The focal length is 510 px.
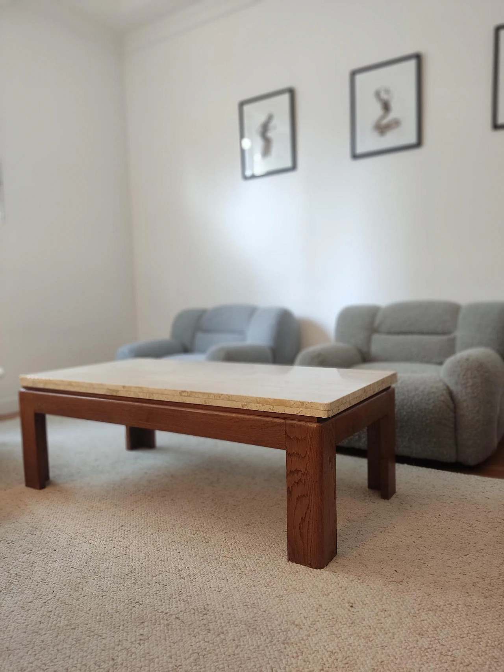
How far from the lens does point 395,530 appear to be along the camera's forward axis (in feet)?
5.21

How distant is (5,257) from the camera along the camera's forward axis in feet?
12.0

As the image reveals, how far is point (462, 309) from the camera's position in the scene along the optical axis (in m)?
2.77

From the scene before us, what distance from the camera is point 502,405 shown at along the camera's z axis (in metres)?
2.27

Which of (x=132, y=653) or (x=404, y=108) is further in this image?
(x=404, y=108)

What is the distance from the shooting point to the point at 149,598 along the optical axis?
1.28 metres

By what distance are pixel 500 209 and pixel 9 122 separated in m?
3.35

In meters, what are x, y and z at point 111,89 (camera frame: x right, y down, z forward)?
(-1.22, -2.14, 4.48)

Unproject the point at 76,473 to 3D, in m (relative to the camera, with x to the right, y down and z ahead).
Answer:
(-0.77, 0.60, 2.25)

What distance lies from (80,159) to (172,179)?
751 mm

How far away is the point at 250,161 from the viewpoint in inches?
152

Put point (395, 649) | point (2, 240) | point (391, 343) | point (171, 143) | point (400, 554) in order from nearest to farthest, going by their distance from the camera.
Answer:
point (395, 649), point (400, 554), point (391, 343), point (2, 240), point (171, 143)

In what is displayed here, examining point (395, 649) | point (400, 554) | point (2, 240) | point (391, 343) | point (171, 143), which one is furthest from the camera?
point (171, 143)

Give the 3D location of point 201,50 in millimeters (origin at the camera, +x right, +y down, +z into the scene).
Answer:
(-397, -2253, 4066)

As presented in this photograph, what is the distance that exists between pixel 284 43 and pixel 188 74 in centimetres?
93

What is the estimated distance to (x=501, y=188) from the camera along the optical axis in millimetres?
2877

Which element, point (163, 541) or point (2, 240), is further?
point (2, 240)

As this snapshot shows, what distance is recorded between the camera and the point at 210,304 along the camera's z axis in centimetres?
423

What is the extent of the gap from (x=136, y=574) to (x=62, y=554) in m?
0.28

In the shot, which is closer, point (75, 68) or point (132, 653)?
point (132, 653)

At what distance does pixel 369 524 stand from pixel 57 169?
361 centimetres

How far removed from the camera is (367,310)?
307 centimetres

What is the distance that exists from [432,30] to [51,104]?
2.79 meters
